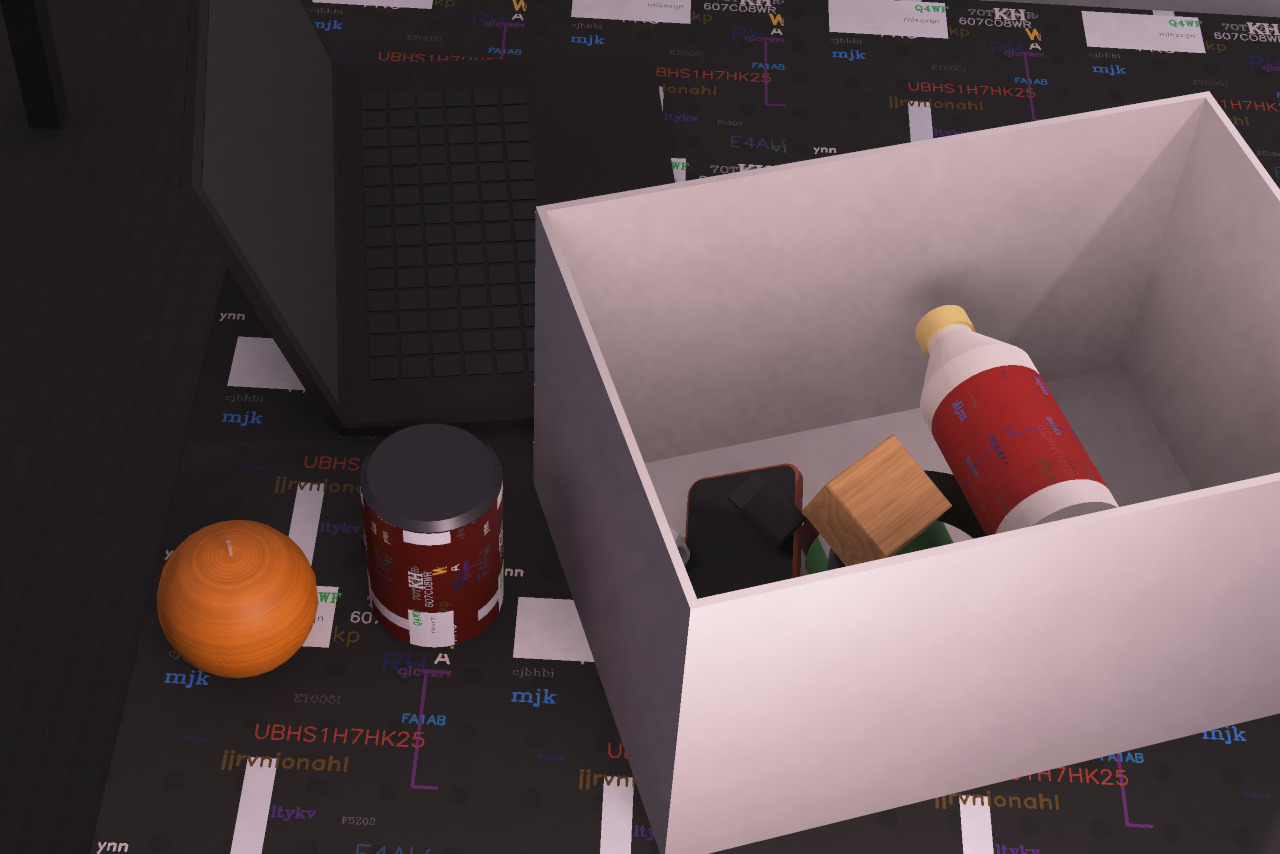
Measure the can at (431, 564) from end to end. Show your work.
Real size ≈ 12.5 cm
Endpoints: (430, 423), (433, 647)
Size in pixels = sqrt((433 - 430)^2 + (647 - 423)^2) = 224 px
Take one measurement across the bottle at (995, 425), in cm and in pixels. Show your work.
Real size ≈ 6.2 cm
Endpoints: (943, 455), (1050, 394)
Size in pixels = sqrt((1050 - 943)^2 + (455 - 394)^2) = 123 px
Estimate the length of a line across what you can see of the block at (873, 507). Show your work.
Real size ≈ 6.1 cm
Endpoints: (828, 544), (922, 469)
Size in pixels = sqrt((922 - 828)^2 + (544 - 469)^2) = 120 px
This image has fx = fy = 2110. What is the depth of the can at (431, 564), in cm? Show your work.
Depth = focal length * real size / size in pixels = 2110 * 12.5 / 224 = 117.7 cm
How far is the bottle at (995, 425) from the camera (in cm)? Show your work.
Depth = focal length * real size / size in pixels = 2110 * 6.2 / 123 = 106.4 cm
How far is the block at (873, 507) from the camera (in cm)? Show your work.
Depth = focal length * real size / size in pixels = 2110 * 6.1 / 120 = 107.3 cm
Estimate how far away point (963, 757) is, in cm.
108.2
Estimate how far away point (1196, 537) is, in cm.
98.7
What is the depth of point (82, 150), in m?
2.76
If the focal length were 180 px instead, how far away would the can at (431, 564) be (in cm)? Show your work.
Depth = focal length * real size / size in pixels = 180 * 12.5 / 224 = 10.0 cm
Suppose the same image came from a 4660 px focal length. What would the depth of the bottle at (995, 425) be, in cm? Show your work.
Depth = focal length * real size / size in pixels = 4660 * 6.2 / 123 = 234.9 cm
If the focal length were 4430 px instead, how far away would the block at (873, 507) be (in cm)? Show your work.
Depth = focal length * real size / size in pixels = 4430 * 6.1 / 120 = 225.2 cm
